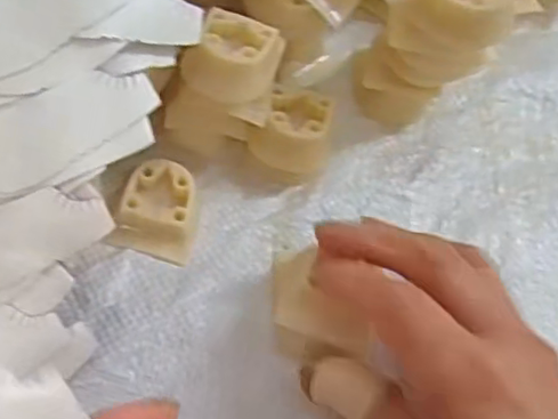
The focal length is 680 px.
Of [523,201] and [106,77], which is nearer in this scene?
[106,77]

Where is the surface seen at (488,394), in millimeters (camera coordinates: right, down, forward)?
(60, 54, 224)

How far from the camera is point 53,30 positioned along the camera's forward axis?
0.242 m

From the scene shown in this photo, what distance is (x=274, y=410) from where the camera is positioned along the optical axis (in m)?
0.280

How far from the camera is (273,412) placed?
0.280 metres

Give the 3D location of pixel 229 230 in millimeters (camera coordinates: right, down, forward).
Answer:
(-24, 9, 317)

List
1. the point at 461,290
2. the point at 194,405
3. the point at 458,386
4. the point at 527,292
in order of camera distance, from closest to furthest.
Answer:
the point at 458,386
the point at 461,290
the point at 194,405
the point at 527,292

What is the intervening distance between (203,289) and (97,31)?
0.396ft

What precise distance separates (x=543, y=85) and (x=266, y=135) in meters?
0.169

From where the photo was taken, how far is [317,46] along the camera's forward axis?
0.370 m

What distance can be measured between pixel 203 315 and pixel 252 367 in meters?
0.029

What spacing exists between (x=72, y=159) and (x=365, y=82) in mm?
169

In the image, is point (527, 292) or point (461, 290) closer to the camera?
point (461, 290)

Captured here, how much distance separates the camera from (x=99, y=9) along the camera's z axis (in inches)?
9.63

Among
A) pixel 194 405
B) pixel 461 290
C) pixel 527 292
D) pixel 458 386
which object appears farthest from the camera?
pixel 527 292

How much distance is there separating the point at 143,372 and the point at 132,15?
0.143 metres

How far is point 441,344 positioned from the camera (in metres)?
0.230

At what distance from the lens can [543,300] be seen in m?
0.336

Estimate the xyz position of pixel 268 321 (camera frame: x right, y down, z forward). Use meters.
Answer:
(-0.006, 0.047, 0.299)

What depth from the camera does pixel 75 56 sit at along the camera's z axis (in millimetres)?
243

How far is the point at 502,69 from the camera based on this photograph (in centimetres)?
39.4

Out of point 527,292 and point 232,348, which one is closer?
point 232,348

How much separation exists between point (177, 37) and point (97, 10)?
33 millimetres
